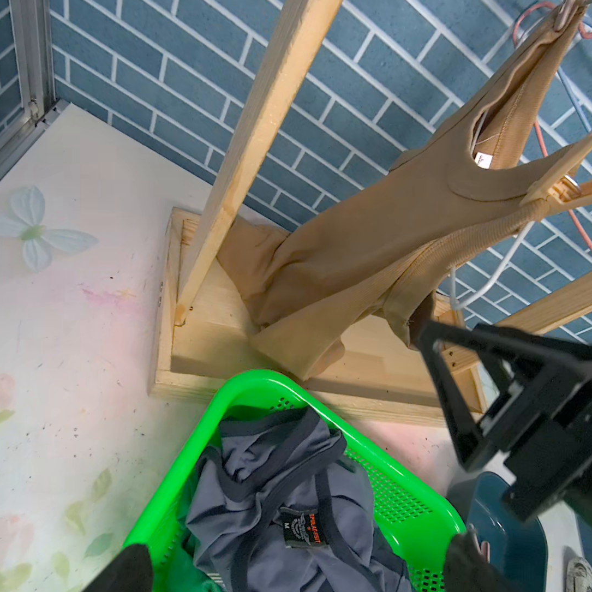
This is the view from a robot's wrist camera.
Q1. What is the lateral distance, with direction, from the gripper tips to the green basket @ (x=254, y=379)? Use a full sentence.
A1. The arm's lateral step to align the jaws with the green basket @ (x=254, y=379) is 45 millimeters left.

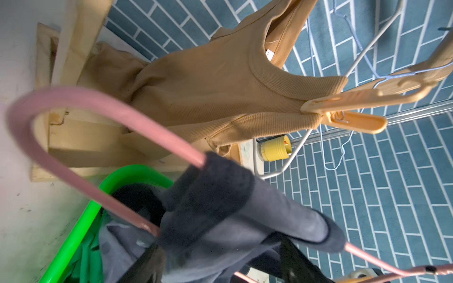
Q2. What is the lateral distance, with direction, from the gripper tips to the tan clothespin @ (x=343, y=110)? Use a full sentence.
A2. The arm's lateral step to align the jaws with the tan clothespin @ (x=343, y=110) is 89 millimeters right.

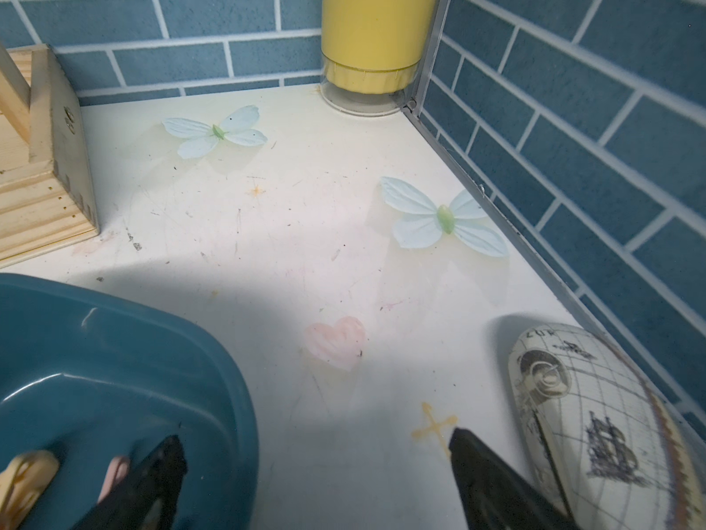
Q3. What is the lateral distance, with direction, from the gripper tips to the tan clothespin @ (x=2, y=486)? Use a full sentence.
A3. The arm's lateral step to align the jaws with the tan clothespin @ (x=2, y=486) is 129 millimeters left.

